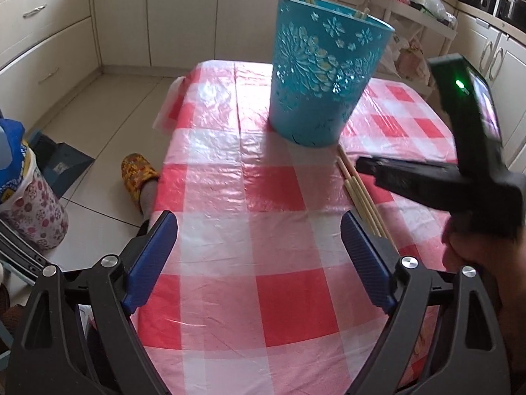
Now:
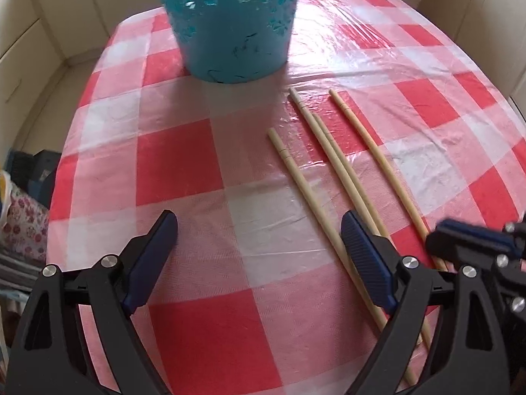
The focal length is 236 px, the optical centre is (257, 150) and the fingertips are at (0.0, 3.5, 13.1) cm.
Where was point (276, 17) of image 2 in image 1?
[347, 111]
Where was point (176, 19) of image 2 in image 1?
[287, 94]
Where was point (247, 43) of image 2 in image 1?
[326, 124]
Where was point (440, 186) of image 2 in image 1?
[426, 229]
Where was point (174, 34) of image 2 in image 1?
[277, 101]
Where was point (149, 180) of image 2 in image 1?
[255, 197]
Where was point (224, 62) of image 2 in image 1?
[306, 131]
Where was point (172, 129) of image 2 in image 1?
[268, 167]
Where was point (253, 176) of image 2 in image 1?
[323, 206]
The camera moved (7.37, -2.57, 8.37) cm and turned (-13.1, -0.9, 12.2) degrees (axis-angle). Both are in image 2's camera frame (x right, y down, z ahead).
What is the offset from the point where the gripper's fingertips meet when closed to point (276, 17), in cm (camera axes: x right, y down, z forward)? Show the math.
Match in image 1: (347, 111)
Lens distortion: too large to triangulate
Estimated depth: about 14.6 cm
Right of the camera: about 1.3 cm
Down from the camera: about -9.3 cm
From the fingertips = (right, down, depth) - fingertips = (1.3, -9.3, 14.6) - (0.0, 3.5, 13.1) = (1.3, -12.8, 1.5) cm
Between the fingers? no
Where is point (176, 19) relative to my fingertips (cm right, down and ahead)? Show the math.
Match in image 1: (287, 94)
Lens distortion: too large to triangulate
Estimated depth: about 14.4 cm
Right of the camera: about -5.8 cm
Down from the camera: about -9.4 cm
From the fingertips = (right, down, depth) - fingertips = (-5.8, -9.4, 14.4) - (0.0, 3.5, 13.1) = (-5.8, -12.9, 1.3) cm
Between the fingers? no
